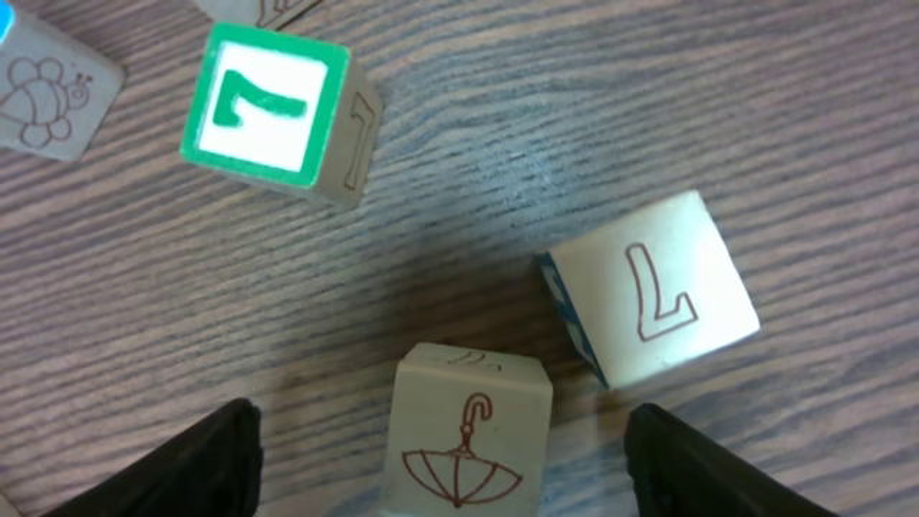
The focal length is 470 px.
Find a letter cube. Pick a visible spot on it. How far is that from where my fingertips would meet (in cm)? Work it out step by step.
Where the fingertips would meet: pixel (454, 427), depth ≈ 9.5 cm
Letter cube: pixel (282, 127), depth ≈ 9.1 cm
Ahead = object depth - fingertip depth = 9.1 - 9.5 = -0.4 cm
Right of the fingertips ≈ -3.4 cm
Down from the fingertips ≈ -6.0 cm
Total distance = sqrt(ahead^2 + right^2 + down^2) = sqrt((-0.4)^2 + (-3.4)^2 + (-6.0)^2) = 6.9 cm
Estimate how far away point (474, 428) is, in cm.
8.7
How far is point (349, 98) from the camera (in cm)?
9.6
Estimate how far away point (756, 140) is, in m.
0.114
